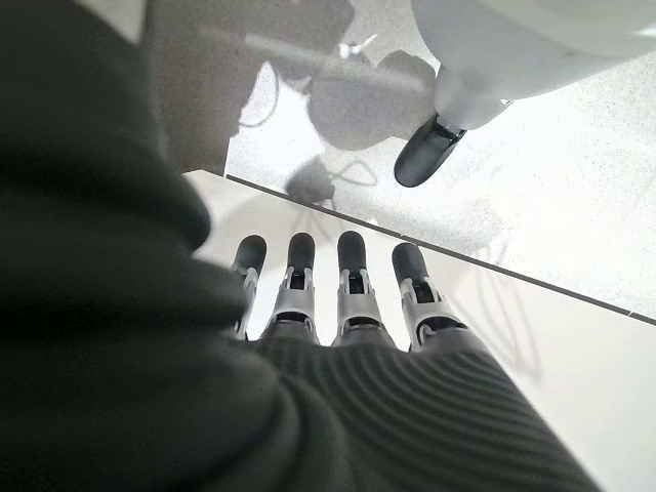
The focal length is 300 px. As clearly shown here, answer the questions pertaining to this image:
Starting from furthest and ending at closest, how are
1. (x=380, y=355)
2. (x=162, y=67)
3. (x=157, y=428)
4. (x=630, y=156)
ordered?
(x=162, y=67), (x=630, y=156), (x=380, y=355), (x=157, y=428)

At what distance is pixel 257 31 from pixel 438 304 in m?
0.578

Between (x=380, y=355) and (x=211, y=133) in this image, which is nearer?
(x=380, y=355)

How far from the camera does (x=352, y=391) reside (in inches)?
2.54

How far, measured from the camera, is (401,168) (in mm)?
514

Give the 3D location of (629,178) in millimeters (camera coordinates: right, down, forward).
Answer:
(479, -101, 432)

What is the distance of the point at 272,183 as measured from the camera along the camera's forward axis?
23.30 inches

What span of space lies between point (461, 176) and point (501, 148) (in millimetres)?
67

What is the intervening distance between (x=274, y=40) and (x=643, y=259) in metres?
0.677

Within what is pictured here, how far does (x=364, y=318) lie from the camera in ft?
0.320

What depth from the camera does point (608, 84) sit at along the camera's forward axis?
1.351 ft

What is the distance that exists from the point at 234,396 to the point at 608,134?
61.7 centimetres

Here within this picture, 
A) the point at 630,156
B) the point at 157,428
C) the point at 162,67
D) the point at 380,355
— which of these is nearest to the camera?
the point at 157,428

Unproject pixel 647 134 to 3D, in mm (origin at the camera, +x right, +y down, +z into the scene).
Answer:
(488, -160, 412)

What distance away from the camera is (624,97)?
0.410 meters

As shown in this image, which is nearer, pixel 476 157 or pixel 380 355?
pixel 380 355

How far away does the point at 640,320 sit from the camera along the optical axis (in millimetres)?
478

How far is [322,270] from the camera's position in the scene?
342 mm

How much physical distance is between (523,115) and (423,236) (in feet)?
0.746

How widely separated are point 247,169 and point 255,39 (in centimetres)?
21.8

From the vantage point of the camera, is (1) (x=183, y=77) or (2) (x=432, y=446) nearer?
(2) (x=432, y=446)

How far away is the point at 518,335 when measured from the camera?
33.0 centimetres

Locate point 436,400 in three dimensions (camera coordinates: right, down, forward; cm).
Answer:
(2.8, 3.1, 6.3)
